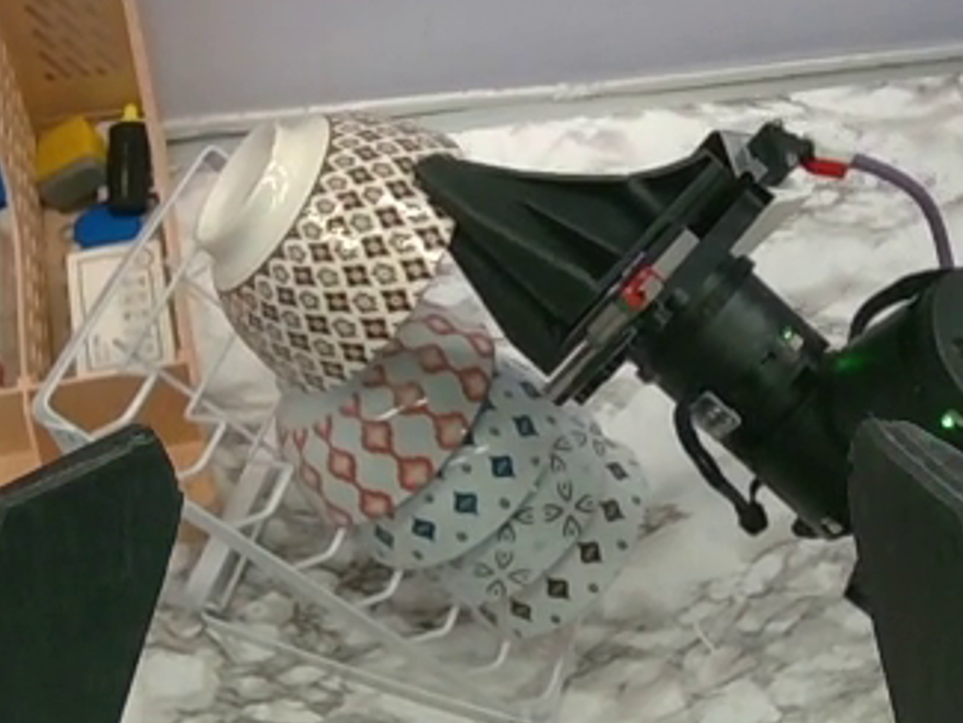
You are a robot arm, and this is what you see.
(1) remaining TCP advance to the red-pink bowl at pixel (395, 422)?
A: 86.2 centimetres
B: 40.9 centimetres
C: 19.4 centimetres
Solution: C
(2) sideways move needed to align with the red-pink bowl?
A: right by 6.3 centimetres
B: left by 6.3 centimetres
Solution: B
